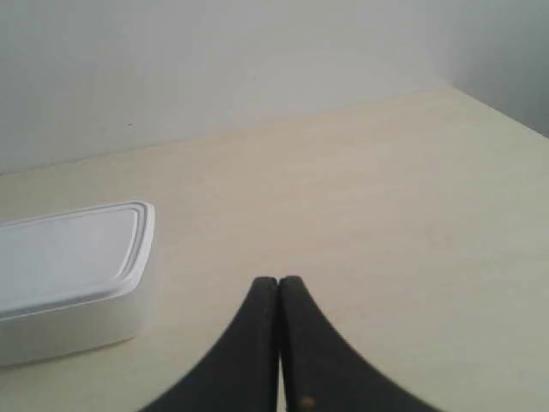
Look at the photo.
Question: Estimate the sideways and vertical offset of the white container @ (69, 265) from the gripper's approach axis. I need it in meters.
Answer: left 0.167 m, then down 0.108 m

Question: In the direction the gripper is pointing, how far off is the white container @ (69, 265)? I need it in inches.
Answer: approximately 8.2 in

